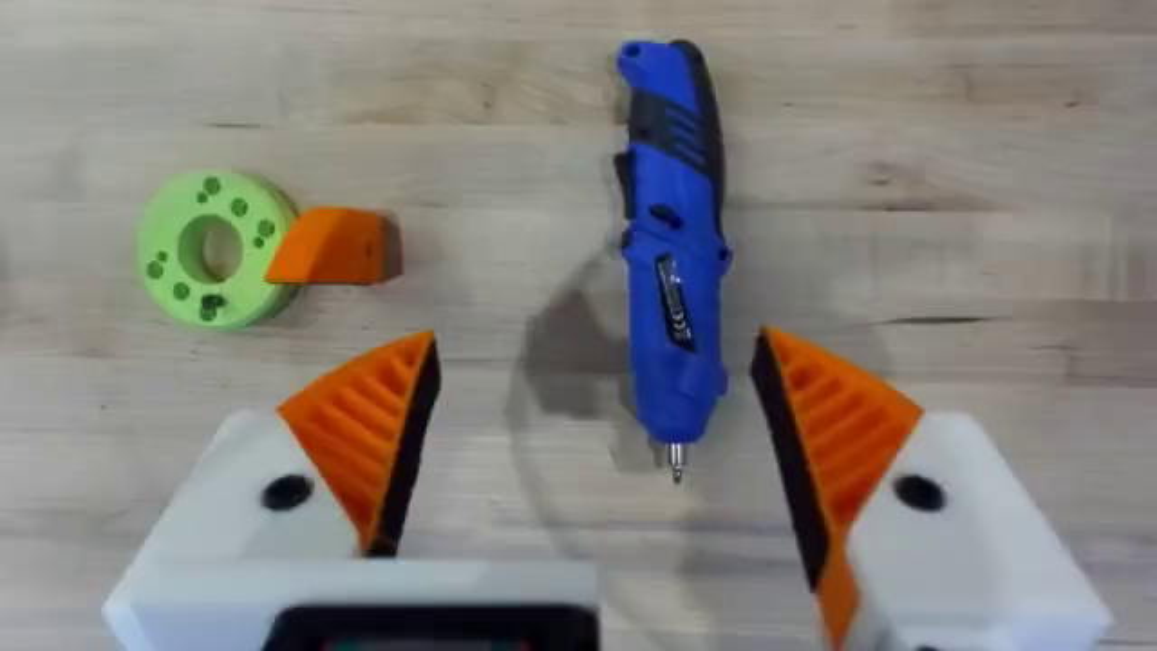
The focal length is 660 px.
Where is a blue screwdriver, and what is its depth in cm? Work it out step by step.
Location: (669, 165)
Opposite edges: (660, 43), (691, 443)
Apparent size = sqrt((691 - 660)^2 + (443 - 43)^2) = 401 px
Actual size ≈ 19.9 cm
Depth = focal length * actual size / apparent size = 660 * 19.9 / 401 = 32.8 cm
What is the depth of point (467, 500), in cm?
37.9
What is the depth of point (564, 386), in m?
0.371
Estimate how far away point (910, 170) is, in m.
0.353
